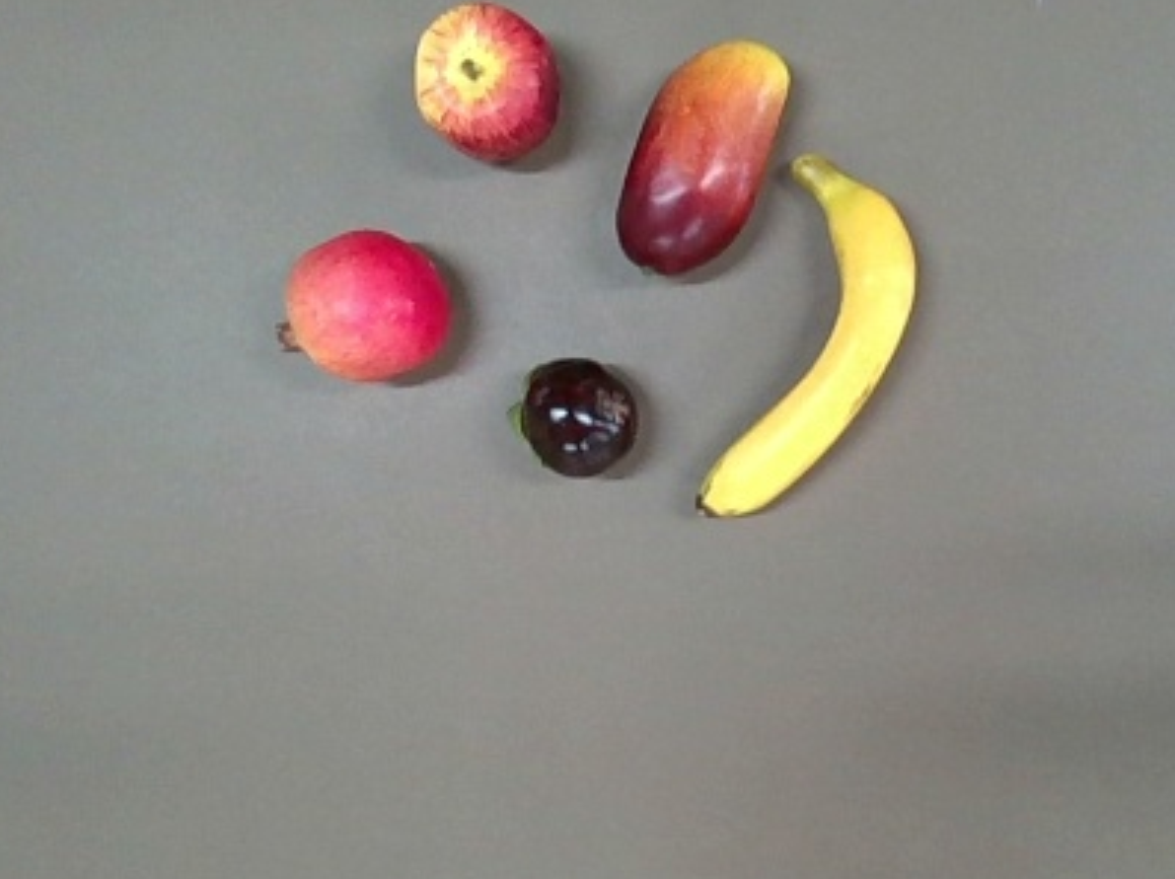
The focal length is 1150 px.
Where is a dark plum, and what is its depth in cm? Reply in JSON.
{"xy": [578, 418], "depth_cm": 56.9}
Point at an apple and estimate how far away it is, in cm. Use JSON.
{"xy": [486, 63], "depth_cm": 54.2}
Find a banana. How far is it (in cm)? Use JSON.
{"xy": [800, 427], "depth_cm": 57.8}
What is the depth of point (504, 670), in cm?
64.2
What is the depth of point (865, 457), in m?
0.615
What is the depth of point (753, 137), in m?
0.557
